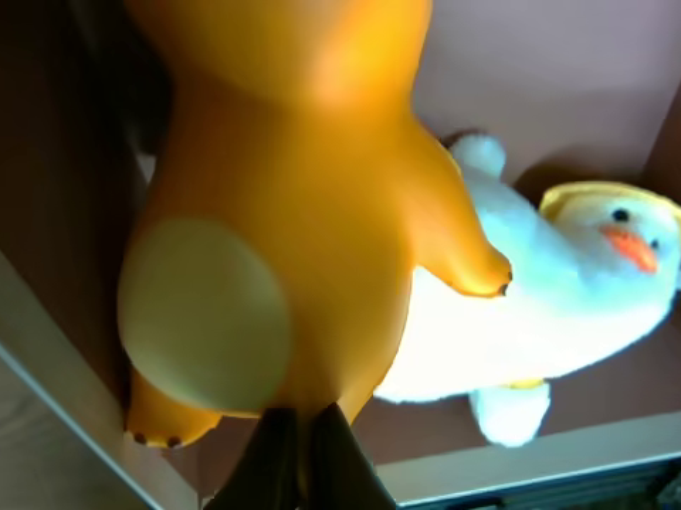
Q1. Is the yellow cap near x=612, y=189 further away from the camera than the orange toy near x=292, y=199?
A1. yes

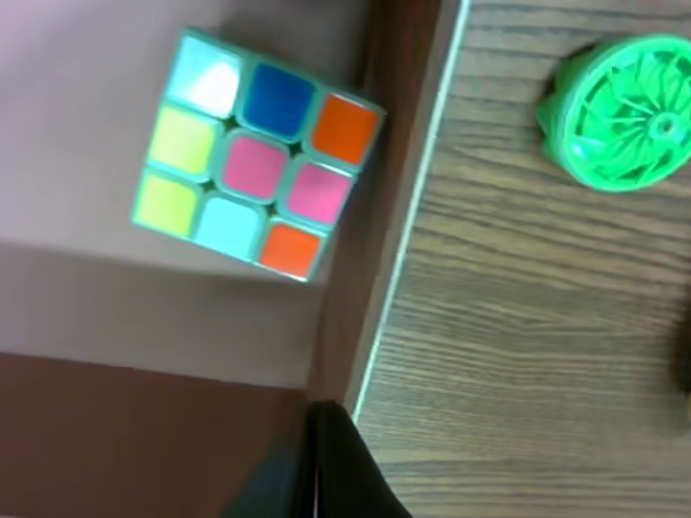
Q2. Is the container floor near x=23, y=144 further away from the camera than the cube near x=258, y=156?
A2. yes

